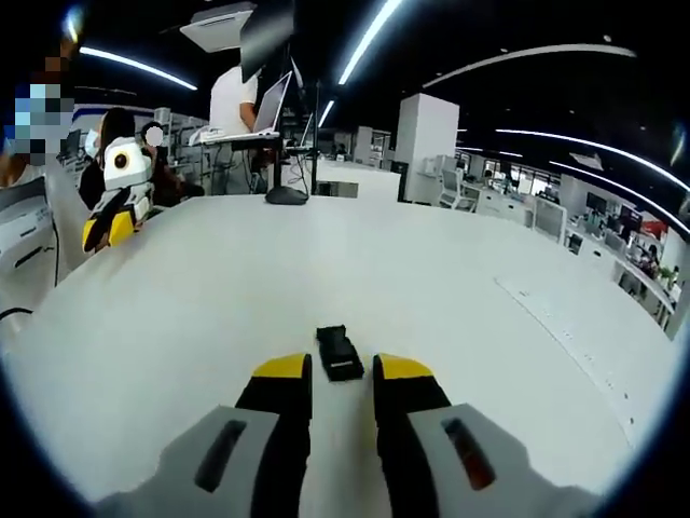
Q: the small black buckle how wide
1: 2.0cm
2: 3.1cm
3: 4.7cm
4: 7.2cm
A: 1
Q: What depth would a depth sensor at the camera report for the small black buckle?
1: 12.4cm
2: 22.3cm
A: 1
Q: Estimate, in the real 3D scene, the distance from the laptop at (268, 108) to the small black buckle at (339, 353).
1: 160.3cm
2: 94.3cm
A: 2
Q: What's the distance from my viewpoint to the white table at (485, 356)?
1: 13.8cm
2: 7.6cm
3: 25.2cm
A: 1
Q: Which is the closer of the two, the laptop or the white shirt?
1: the laptop
2: the white shirt
A: 1
